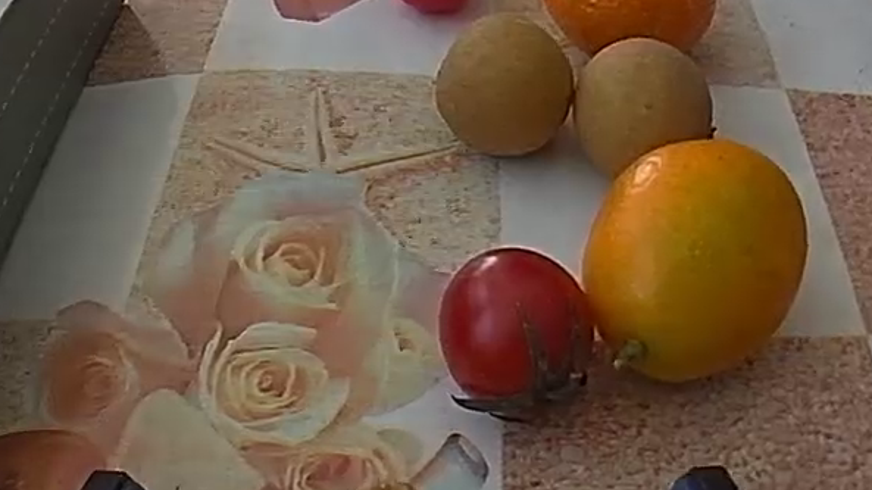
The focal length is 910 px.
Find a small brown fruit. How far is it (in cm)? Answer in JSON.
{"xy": [503, 86], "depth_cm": 15.6}
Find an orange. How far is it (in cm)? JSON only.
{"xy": [700, 239], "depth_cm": 12.0}
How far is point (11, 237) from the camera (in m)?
0.158
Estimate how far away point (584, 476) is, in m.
0.126
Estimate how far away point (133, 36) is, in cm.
20.1
